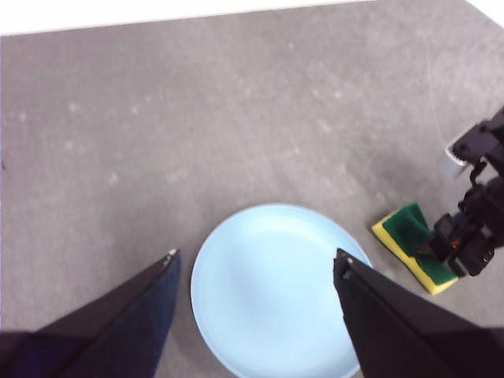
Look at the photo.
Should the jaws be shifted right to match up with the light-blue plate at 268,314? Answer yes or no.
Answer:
Yes
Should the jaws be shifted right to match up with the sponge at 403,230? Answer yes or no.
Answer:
Yes
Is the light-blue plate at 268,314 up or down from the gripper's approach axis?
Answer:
down
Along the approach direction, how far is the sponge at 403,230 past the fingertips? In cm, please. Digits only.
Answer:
27.3
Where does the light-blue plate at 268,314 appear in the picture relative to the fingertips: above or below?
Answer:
Below
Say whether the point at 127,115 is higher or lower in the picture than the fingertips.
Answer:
Higher
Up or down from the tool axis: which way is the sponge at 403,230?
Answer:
down
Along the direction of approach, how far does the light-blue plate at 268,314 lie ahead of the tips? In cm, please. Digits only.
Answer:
19.4
